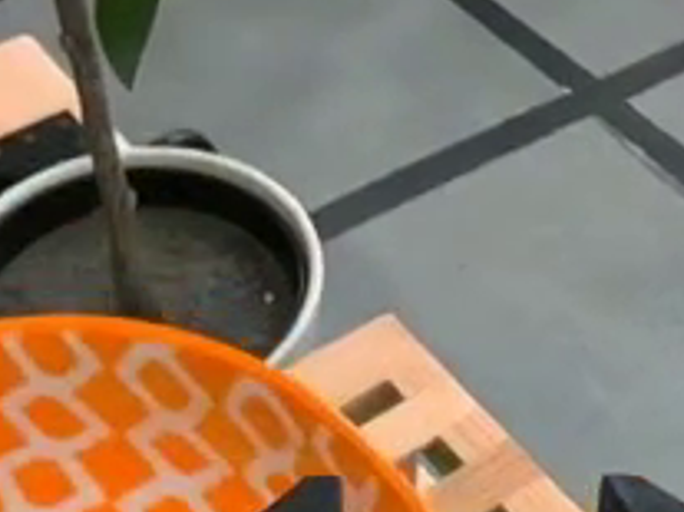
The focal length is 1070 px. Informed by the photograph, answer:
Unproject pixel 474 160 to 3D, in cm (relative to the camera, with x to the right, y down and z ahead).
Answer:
(23.3, -16.4, 189.3)

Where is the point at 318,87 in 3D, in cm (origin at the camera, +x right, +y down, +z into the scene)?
(-4.0, -31.0, 204.9)

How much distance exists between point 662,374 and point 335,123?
2.483 feet

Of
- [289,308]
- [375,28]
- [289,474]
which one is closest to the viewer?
[289,474]

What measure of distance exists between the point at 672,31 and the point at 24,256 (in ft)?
6.355

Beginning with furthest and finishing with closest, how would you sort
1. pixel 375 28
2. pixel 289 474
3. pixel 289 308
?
1. pixel 375 28
2. pixel 289 308
3. pixel 289 474

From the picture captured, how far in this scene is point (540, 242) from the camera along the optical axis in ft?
5.733

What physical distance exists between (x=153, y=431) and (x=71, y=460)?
0.052ft

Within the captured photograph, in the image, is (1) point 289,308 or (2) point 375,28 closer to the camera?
(1) point 289,308

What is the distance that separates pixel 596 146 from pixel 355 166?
428 mm

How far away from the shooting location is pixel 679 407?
1.510 metres

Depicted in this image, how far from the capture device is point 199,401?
166 millimetres

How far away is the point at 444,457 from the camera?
0.297 metres

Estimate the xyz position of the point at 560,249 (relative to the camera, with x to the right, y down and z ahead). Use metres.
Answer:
(0.354, -0.009, 1.734)

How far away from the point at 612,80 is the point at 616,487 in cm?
201.9

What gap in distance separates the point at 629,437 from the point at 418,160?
0.652 meters

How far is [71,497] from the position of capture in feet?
0.577

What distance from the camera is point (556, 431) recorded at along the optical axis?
1490 millimetres

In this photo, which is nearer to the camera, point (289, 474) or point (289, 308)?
point (289, 474)

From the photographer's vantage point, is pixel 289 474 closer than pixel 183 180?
Yes

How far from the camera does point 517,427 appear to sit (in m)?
1.497

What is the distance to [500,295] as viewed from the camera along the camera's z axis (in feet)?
5.477

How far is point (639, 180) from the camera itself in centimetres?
184.1
